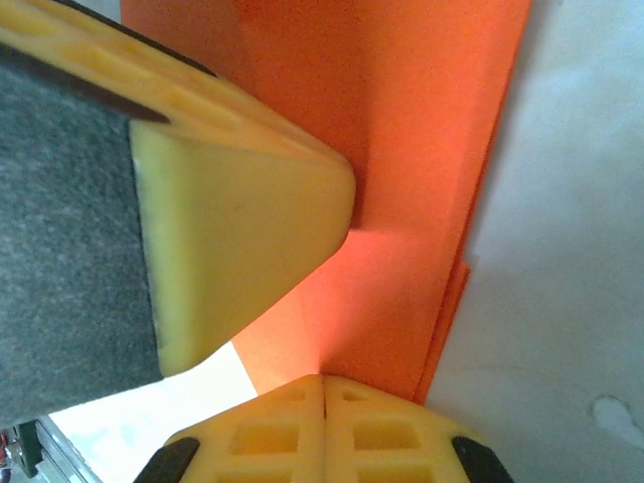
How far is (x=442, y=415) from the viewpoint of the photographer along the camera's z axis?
0.249ft

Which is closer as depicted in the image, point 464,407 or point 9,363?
point 9,363

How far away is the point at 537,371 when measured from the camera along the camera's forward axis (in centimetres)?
6.3

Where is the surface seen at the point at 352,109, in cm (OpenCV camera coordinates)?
(0.5, -2.4, 6.9)

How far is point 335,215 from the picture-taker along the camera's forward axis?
6.7 centimetres

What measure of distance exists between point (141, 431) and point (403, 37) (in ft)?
0.589

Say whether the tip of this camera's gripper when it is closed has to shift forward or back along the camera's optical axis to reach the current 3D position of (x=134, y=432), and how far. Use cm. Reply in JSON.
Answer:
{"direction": "forward", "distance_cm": 8.0}

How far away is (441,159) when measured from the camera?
0.203 ft

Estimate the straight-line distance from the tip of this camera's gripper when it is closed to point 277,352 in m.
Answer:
0.016

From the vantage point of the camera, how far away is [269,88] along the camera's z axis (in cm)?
7.9

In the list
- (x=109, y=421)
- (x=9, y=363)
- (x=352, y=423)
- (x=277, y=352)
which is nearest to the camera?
(x=9, y=363)

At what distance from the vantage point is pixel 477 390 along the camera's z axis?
0.070 meters

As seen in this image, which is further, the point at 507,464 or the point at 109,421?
the point at 109,421

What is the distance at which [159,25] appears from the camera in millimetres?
92

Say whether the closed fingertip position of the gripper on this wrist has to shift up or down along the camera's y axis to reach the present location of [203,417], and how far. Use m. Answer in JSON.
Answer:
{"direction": "down", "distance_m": 0.022}

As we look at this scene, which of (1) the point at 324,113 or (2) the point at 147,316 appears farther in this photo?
(1) the point at 324,113

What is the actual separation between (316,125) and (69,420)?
0.244 metres

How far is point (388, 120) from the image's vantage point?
0.214ft

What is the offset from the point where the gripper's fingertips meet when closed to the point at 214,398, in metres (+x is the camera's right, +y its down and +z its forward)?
(-0.034, 0.013, 0.031)

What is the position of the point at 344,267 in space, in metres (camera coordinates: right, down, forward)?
(0.004, 0.004, 0.079)

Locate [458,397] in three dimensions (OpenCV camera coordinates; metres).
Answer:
(0.025, 0.028, 0.073)

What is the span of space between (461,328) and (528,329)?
1.1 cm

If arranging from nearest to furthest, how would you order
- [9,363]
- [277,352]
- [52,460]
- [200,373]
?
1. [9,363]
2. [277,352]
3. [200,373]
4. [52,460]

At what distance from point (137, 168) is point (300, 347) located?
0.211ft

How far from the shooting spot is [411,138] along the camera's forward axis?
6.4cm

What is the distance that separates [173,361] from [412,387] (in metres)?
0.047
